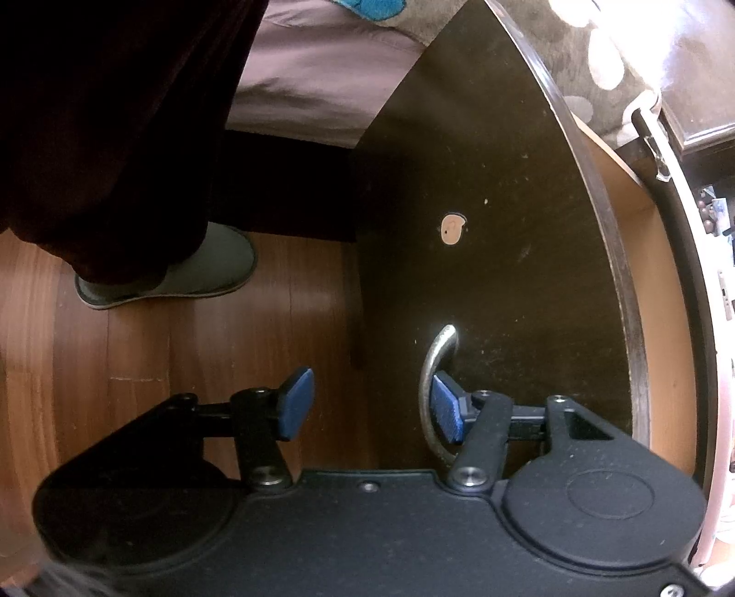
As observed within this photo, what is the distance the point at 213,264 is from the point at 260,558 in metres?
0.426

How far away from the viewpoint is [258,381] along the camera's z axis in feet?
1.491

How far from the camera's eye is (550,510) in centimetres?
4.4

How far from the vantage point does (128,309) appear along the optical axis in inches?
14.94

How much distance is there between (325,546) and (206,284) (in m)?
0.427

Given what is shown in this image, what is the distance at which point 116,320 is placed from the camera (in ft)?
1.205

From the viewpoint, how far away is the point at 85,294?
1.102 feet

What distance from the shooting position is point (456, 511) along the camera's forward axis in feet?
0.158

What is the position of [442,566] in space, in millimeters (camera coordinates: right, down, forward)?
(10, 37, 36)

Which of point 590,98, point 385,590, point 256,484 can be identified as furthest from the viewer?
point 590,98

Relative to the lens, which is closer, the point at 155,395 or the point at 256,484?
the point at 256,484

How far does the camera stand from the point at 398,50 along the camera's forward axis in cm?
26.6

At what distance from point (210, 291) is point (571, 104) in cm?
54.3

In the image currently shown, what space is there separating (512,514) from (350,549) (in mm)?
27

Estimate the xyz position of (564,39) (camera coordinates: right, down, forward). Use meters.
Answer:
(0.233, -0.315, 0.270)

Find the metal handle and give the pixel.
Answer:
(434, 366)

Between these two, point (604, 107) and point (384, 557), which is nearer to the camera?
point (384, 557)

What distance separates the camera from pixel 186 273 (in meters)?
0.382
